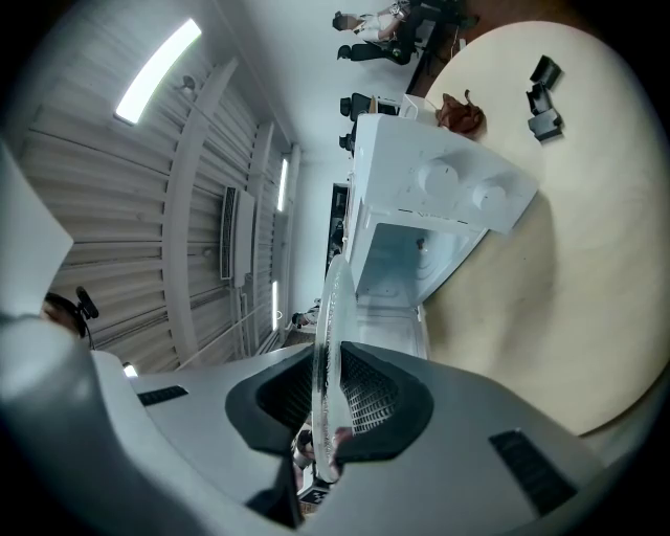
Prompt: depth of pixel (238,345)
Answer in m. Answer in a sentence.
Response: Its depth is about 2.73 m.

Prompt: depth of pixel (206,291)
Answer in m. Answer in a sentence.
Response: Its depth is about 2.08 m.

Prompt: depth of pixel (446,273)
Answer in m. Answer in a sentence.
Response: Its depth is about 0.31 m.

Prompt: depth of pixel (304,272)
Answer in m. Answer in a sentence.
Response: Its depth is about 4.62 m.

